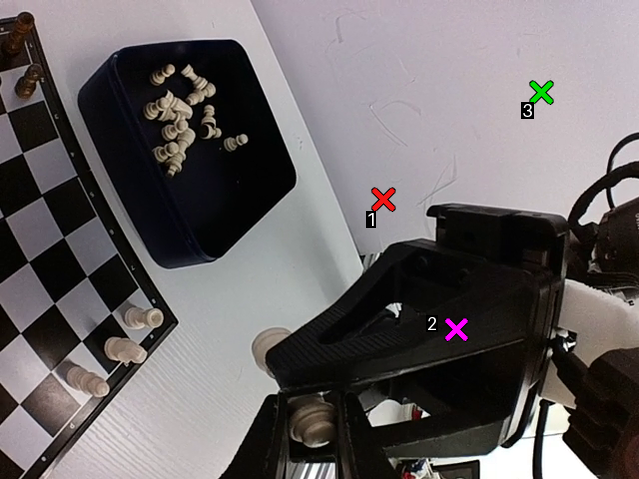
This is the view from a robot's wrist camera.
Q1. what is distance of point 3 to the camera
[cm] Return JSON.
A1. {"estimate_cm": 43.2}

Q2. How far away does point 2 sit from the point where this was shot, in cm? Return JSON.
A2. {"estimate_cm": 8.7}

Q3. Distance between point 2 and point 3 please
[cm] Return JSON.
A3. {"estimate_cm": 54.6}

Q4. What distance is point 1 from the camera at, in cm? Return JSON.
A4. {"estimate_cm": 62.8}

